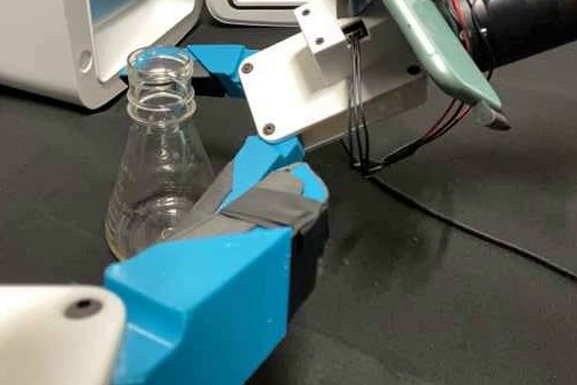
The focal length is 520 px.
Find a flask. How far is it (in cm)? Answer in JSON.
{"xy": [164, 176], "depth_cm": 29.5}
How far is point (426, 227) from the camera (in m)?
0.36
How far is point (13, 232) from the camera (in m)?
0.34
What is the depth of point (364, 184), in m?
0.39
